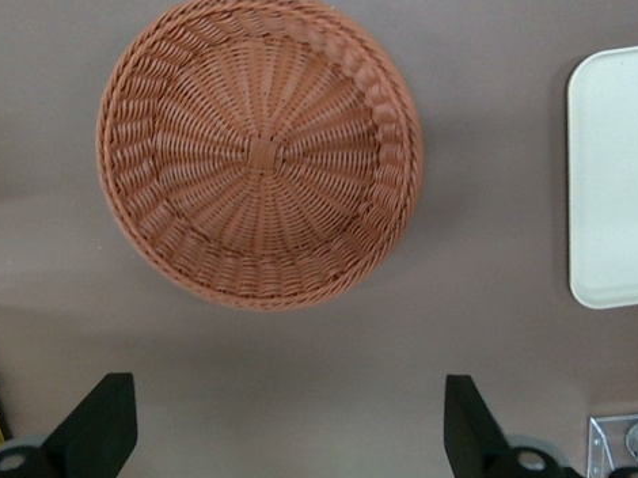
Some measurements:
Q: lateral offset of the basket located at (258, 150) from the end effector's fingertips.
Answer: 5.8 cm to the left.
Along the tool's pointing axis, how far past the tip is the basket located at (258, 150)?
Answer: 36.1 cm.
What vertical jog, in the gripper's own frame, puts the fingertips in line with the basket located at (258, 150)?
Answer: 5.5 cm up.
